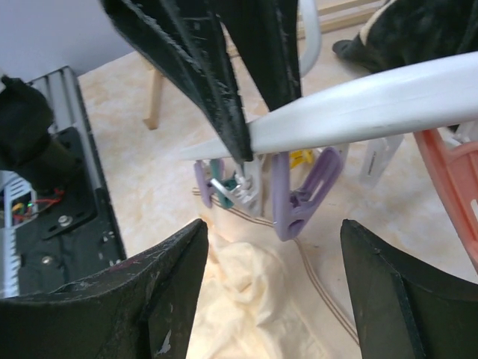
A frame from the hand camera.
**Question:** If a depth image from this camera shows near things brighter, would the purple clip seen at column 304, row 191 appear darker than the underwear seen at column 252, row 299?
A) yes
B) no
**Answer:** B

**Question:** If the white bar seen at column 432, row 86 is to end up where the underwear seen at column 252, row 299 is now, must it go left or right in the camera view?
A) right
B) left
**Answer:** B

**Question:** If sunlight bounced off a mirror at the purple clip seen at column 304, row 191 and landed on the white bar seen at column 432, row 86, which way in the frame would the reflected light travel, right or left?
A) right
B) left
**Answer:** A

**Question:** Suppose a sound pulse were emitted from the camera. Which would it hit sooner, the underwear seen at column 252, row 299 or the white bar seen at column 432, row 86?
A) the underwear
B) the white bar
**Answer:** B

